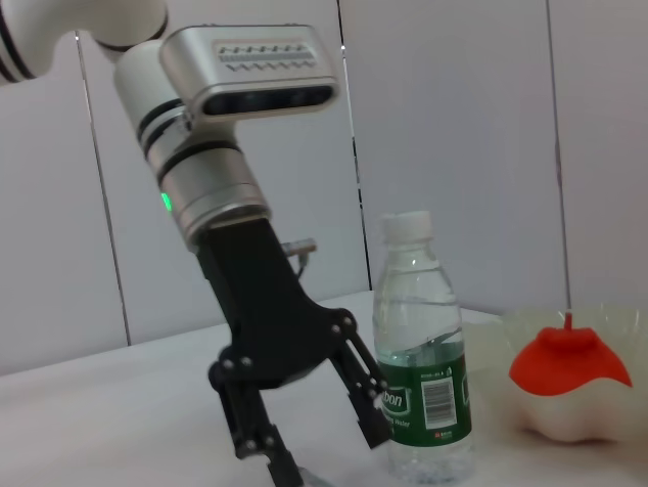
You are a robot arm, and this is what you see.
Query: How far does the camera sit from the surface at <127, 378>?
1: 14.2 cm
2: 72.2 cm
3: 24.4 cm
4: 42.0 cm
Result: 2
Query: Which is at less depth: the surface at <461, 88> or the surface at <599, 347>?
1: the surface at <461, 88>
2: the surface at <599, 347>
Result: 2
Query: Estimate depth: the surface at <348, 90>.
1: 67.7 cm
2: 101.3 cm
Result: 2
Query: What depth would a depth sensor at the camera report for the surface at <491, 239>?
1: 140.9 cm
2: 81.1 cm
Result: 2
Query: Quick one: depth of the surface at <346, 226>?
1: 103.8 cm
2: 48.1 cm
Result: 1
